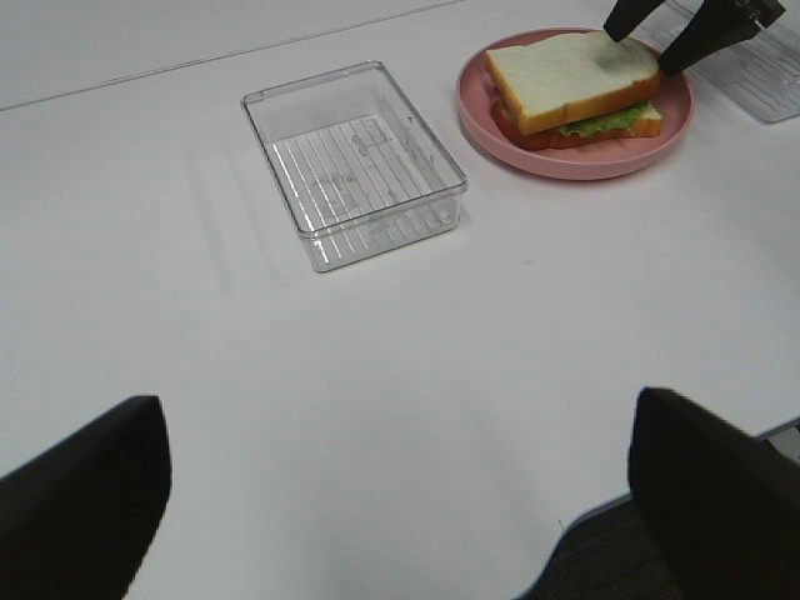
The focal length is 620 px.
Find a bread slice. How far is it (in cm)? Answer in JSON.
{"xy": [565, 78], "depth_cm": 53.2}
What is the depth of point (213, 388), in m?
0.409
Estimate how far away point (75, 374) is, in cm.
42.0
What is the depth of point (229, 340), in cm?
43.3
